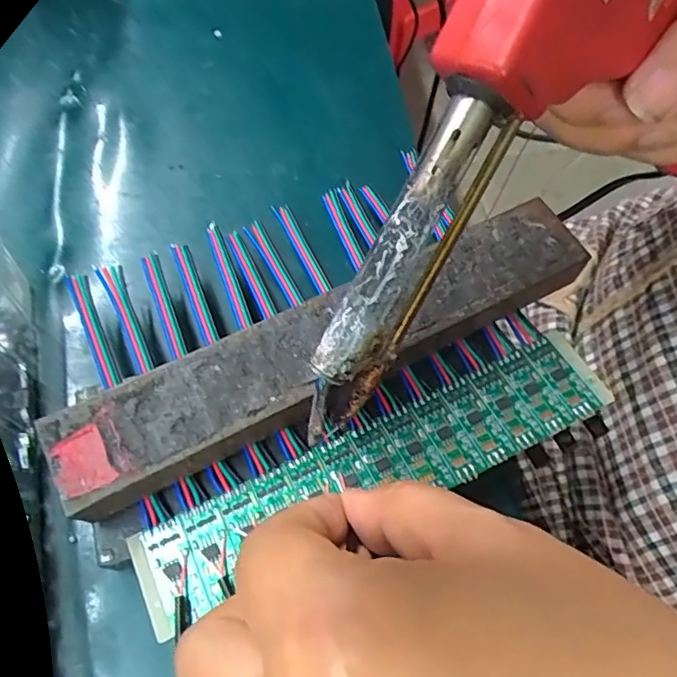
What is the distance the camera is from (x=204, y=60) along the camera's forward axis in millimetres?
285

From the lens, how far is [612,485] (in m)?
0.26

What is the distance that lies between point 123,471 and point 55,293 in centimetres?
9.9

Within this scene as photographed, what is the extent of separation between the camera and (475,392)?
0.20 m

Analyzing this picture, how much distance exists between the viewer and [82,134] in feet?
0.85

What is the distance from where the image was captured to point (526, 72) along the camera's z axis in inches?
5.48

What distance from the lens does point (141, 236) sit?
244mm

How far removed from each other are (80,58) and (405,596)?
11.49 inches

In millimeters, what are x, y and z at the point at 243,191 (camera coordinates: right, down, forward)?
(-42, -65, 256)

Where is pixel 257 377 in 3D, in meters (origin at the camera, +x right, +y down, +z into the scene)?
(-0.025, 0.012, 0.182)

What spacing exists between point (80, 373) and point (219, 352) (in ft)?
0.21

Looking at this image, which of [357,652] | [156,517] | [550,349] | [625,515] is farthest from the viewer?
[625,515]

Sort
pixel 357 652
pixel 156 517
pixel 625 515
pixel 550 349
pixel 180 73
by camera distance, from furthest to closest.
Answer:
pixel 180 73, pixel 625 515, pixel 550 349, pixel 156 517, pixel 357 652

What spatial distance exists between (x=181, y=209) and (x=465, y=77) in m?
0.15

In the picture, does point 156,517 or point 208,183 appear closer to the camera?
point 156,517

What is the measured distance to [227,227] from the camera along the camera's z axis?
249 mm

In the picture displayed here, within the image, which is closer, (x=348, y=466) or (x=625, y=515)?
(x=348, y=466)

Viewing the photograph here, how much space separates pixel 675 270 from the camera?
0.850 feet

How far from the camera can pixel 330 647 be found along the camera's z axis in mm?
90

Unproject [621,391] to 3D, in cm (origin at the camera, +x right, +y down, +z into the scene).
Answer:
(13.0, 2.4, 26.5)

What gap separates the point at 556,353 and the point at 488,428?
0.133 feet

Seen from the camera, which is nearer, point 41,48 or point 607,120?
point 607,120

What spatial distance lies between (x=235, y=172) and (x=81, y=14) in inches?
5.01
